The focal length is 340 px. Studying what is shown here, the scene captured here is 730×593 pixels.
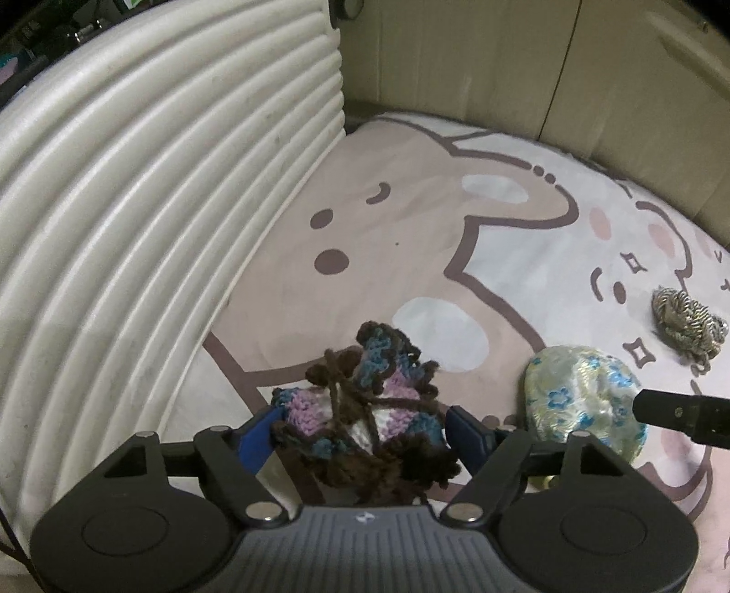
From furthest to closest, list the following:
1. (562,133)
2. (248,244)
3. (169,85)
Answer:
1. (562,133)
2. (248,244)
3. (169,85)

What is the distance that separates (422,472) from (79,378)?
16.7cm

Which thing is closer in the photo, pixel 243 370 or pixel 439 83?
pixel 243 370

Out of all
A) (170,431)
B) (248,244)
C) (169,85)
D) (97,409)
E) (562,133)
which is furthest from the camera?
(562,133)

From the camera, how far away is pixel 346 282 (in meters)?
0.232

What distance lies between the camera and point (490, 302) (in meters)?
0.221

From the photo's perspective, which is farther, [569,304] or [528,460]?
[569,304]

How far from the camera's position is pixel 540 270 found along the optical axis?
9.20 inches

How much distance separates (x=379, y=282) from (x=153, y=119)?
174 mm

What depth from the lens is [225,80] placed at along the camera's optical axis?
5.71 inches

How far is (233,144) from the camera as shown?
0.182 meters

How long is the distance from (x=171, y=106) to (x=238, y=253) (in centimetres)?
12.9

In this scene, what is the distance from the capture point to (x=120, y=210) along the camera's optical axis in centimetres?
12.2

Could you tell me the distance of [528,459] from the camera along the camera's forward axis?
8.4cm

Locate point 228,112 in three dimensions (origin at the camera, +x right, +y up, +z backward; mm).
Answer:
(-82, 134, -163)

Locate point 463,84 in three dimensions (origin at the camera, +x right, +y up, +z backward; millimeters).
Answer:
(110, 277, -292)

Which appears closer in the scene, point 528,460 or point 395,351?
point 528,460

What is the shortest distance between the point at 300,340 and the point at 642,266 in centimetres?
31.6

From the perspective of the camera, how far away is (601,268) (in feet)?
0.773

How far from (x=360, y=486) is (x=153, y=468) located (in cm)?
8.1

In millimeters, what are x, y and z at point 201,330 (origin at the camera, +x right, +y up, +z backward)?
(-115, 2, -223)

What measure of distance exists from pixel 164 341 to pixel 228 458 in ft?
0.453

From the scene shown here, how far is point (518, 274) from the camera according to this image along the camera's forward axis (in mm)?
231
